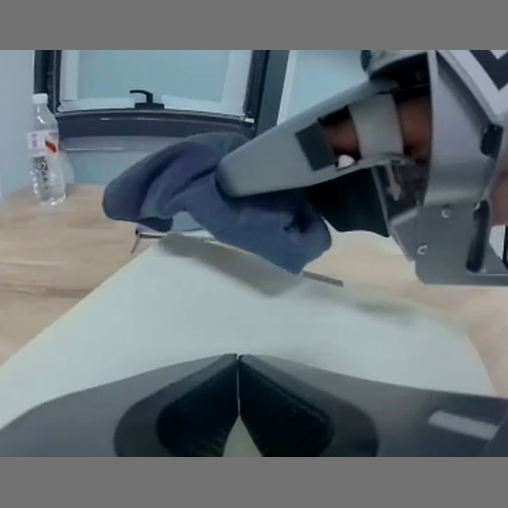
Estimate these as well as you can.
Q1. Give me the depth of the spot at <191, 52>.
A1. It's roughly 24.9 in from the lens.

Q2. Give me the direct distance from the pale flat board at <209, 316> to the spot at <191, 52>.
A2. 38.8 in

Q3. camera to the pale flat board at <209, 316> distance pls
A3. 5.7 in, roughly.

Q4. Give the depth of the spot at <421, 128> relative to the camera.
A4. 2.8 in.

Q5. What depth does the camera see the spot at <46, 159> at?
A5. The camera is 11.4 in from the spot at <46, 159>.

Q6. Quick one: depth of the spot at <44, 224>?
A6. 11.0 in or so.

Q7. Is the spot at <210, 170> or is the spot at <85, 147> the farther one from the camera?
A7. The spot at <85, 147> is further.

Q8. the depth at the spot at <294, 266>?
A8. The camera is 5.0 in from the spot at <294, 266>.

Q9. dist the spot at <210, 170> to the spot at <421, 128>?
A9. That's roughly 4.6 in.

